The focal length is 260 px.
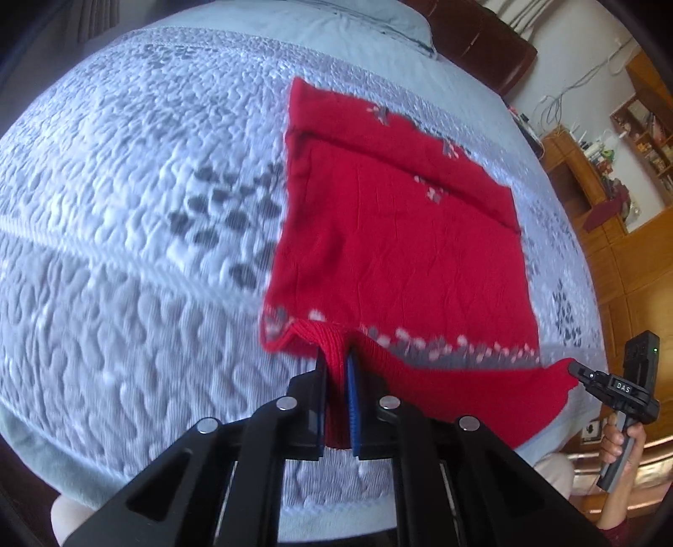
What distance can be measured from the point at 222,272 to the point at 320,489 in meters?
0.182

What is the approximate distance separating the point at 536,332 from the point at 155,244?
49.7 cm

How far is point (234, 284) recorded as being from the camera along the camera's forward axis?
0.586ft

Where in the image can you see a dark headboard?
[475,38]

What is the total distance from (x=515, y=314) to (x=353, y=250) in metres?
0.268

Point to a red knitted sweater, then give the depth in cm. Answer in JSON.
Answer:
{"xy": [400, 235], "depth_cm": 26.9}

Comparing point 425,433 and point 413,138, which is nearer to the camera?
point 425,433

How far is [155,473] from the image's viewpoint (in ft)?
0.133

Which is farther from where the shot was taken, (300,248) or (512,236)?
(512,236)

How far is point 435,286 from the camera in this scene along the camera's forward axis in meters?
0.260

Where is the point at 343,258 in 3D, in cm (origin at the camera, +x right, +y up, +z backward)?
(0.6, 2.5, -22.5)

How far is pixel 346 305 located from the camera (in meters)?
0.207

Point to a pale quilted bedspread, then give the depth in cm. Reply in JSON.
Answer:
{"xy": [139, 235], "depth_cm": 15.4}

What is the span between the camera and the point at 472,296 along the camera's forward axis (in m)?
0.281

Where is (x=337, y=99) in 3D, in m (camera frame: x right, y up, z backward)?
(0.003, 0.314, -0.351)

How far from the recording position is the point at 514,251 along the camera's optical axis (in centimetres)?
38.2

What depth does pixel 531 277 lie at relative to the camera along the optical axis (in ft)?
1.245

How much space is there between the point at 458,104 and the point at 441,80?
0.561 ft

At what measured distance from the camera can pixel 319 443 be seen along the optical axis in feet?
0.214

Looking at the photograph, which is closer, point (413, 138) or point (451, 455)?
point (451, 455)
